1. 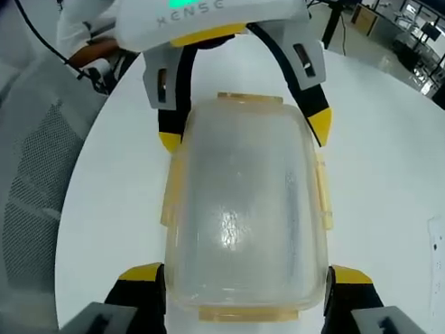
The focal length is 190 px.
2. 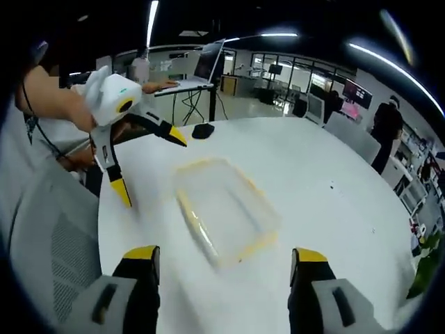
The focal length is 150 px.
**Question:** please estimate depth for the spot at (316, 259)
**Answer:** 77 mm.

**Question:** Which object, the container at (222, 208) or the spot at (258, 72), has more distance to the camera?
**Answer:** The spot at (258, 72).

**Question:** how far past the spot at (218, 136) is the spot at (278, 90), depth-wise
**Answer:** 3473 mm.

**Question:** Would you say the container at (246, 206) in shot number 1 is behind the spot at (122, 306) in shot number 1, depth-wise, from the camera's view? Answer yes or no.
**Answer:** Yes.

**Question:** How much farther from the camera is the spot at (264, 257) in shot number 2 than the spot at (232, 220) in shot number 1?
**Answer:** 66 mm.

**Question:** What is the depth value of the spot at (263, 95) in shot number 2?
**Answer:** 3952 mm.

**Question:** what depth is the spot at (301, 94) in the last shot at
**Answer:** 3552 mm.

